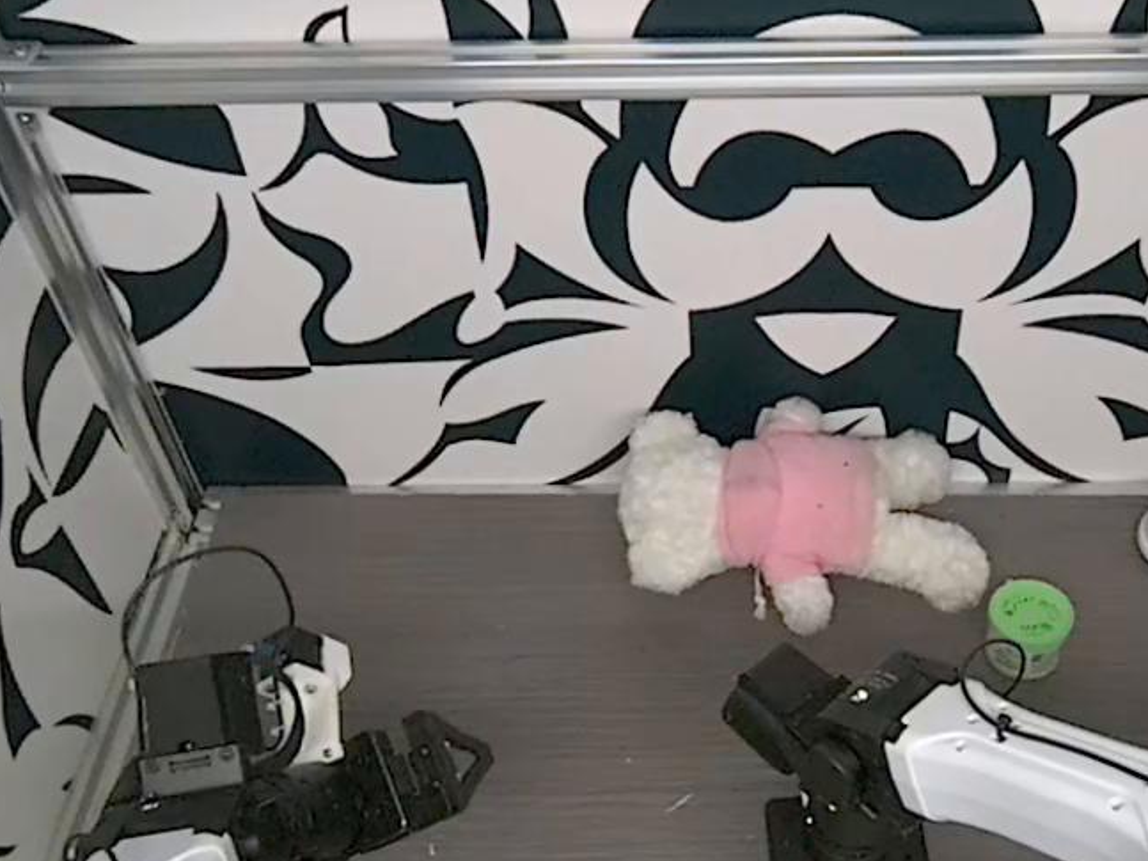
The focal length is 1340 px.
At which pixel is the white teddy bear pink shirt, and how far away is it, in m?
(797, 503), 1.099 m
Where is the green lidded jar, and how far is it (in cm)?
(1033, 622), 107.7 cm
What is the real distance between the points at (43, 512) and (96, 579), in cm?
10.0
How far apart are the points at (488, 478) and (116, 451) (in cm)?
32.2
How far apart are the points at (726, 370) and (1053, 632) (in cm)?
36.0
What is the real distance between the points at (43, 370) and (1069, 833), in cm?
89.2
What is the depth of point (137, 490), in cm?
123.5
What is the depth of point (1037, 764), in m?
0.64
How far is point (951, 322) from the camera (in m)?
1.15
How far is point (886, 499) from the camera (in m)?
1.13
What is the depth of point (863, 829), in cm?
78.9
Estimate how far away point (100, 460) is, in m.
1.15
